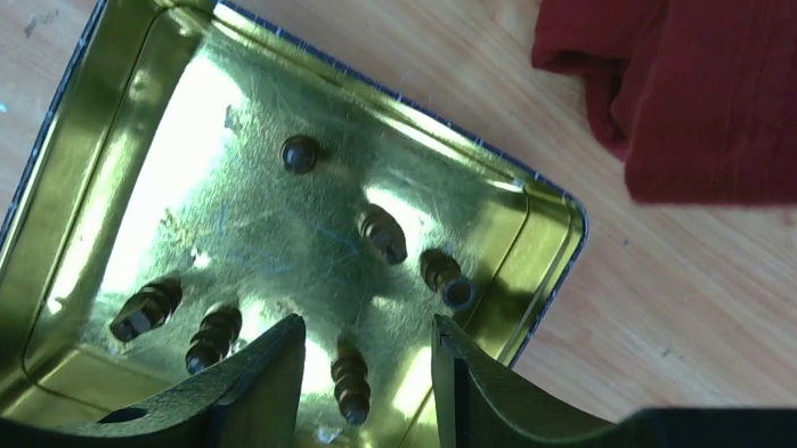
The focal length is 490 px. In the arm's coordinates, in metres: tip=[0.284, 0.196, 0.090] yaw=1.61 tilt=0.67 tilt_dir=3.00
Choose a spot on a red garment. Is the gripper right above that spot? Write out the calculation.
Red garment: pixel (728, 74)
Where the gripper would land: (350, 274)
Error right in the picture ~ 0.051 m
Error up in the picture ~ 0.063 m
Picture right, in the arm's axes = (cos(yaw), sin(yaw)) = (cos(1.61), sin(1.61)) = (-0.039, 0.999)
Picture up, in the arm's axes = (-sin(yaw), cos(yaw)) = (-0.999, -0.039)
Move = error right * picture right + error up * picture up = 0.051 * (-0.039, 0.999) + 0.063 * (-0.999, -0.039) = (-0.065, 0.048) m
New position = tip + move = (0.284, 0.196) + (-0.065, 0.048) = (0.219, 0.244) m
Length of the move = sqrt((-0.065)**2 + 0.048**2) = 0.081 m
Lined up (within 0.02 m)? 0.081 >= 0.02, so no
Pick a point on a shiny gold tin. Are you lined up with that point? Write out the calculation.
Shiny gold tin: pixel (161, 194)
Where the gripper would land: (350, 274)
Error right in the picture ~ -0.076 m
Error up in the picture ~ 0.036 m
Picture right, in the arm's axes = (cos(yaw), sin(yaw)) = (cos(1.61), sin(1.61)) = (-0.039, 0.999)
Picture up, in the arm's axes = (-sin(yaw), cos(yaw)) = (-0.999, -0.039)
Move = error right * picture right + error up * picture up = -0.076 * (-0.039, 0.999) + 0.036 * (-0.999, -0.039) = (-0.033, -0.077) m
New position = tip + move = (0.284, 0.196) + (-0.033, -0.077) = (0.251, 0.119) m
Length of the move = sqrt((-0.033)**2 + (-0.077)**2) = 0.084 m
Lined up (within 0.02 m)? 0.084 >= 0.02, so no
